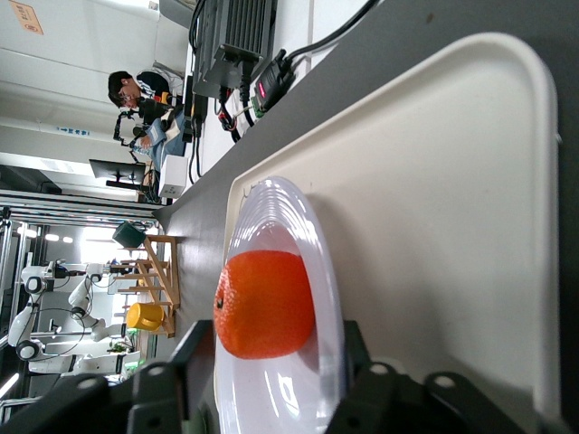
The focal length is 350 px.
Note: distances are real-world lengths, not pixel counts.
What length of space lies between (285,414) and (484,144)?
0.216m

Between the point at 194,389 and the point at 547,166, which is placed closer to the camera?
the point at 547,166

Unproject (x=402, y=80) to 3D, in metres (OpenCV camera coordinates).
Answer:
(0.052, -0.065, 0.165)

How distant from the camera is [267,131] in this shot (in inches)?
14.43

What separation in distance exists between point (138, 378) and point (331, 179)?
0.160 meters

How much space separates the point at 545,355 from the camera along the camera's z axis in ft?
0.342

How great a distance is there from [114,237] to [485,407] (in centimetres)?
107.3

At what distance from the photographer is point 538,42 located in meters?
0.118

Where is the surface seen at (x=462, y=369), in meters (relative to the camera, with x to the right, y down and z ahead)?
(0.064, 0.057, 0.131)

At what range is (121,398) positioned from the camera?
0.351ft

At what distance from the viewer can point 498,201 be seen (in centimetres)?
12.4

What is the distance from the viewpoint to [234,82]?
49.5 cm

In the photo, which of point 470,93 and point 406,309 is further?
point 406,309

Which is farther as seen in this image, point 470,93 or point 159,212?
point 159,212

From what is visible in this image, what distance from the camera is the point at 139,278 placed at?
3.169 ft

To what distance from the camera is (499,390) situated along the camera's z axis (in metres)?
0.117

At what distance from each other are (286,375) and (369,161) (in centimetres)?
16.2

